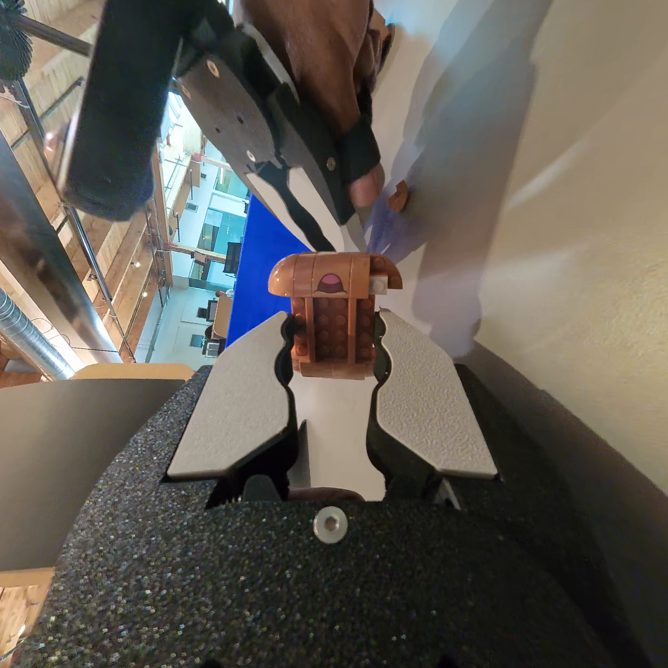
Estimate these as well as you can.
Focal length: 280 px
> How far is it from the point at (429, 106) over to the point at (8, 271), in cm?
394.6 cm
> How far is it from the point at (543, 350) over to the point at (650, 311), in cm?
2.9 cm
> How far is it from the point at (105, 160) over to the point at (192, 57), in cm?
6.2 cm
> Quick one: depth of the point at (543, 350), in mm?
99 mm
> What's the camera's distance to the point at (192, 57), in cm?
12.4 cm
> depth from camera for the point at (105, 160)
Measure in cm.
11.0 cm
